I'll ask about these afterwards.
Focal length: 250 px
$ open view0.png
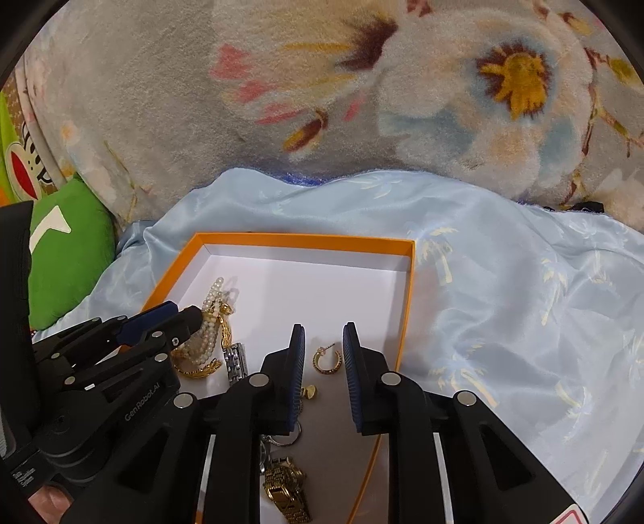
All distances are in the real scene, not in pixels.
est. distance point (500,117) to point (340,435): 255 mm
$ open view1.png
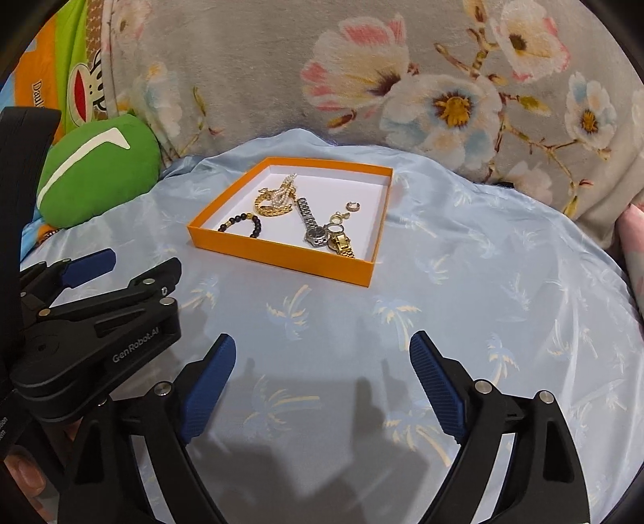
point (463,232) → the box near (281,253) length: 231 mm
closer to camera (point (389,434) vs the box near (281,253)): point (389,434)
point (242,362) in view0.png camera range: 154 mm
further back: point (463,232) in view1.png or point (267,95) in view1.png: point (267,95) in view1.png
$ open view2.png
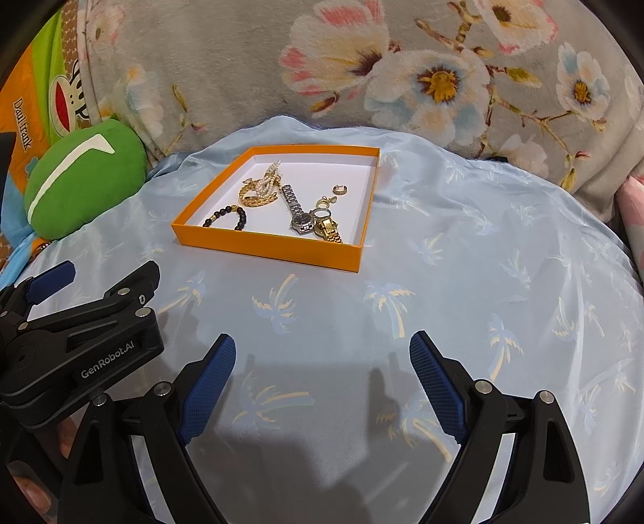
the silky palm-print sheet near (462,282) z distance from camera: 198 mm
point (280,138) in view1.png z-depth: 385 mm
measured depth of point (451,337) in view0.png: 138 mm
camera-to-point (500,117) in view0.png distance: 135 mm
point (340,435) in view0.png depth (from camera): 116 mm
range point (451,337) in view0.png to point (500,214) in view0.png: 98 mm
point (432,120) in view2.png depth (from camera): 337 mm
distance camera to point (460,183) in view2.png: 289 mm
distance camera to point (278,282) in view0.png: 196 mm
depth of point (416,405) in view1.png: 137 mm
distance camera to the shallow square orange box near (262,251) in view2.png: 225 mm
